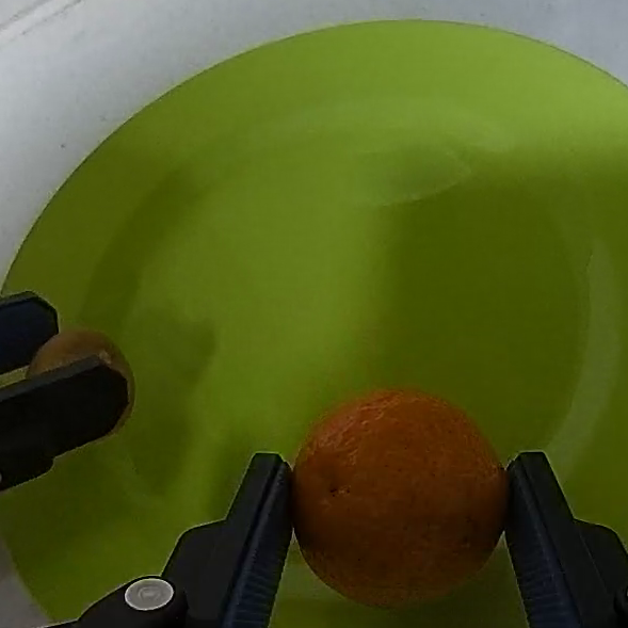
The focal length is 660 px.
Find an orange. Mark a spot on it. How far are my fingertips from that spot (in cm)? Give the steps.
Where the fingertips would meet: pixel (403, 474), depth ≈ 12.9 cm
Orange: pixel (401, 496), depth ≈ 10.1 cm
Ahead = object depth - fingertip depth = 10.1 - 12.9 = -2.8 cm
Right of the fingertips ≈ -0.1 cm
Down from the fingertips ≈ -0.4 cm
Distance = sqrt(ahead^2 + right^2 + down^2) = sqrt((-2.8)^2 + (-0.1)^2 + (-0.4)^2) = 2.8 cm
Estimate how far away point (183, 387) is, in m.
0.174
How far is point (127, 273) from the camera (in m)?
0.196
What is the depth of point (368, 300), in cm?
18.0
